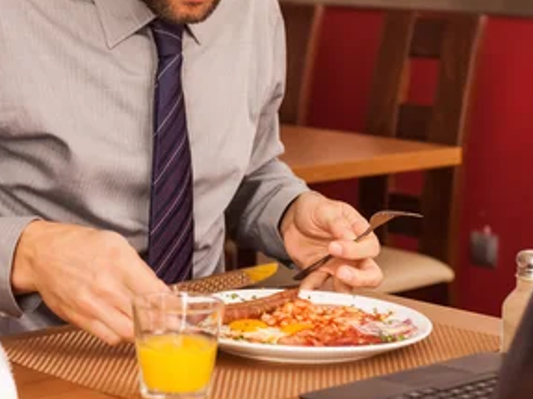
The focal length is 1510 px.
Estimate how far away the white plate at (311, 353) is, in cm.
142.0
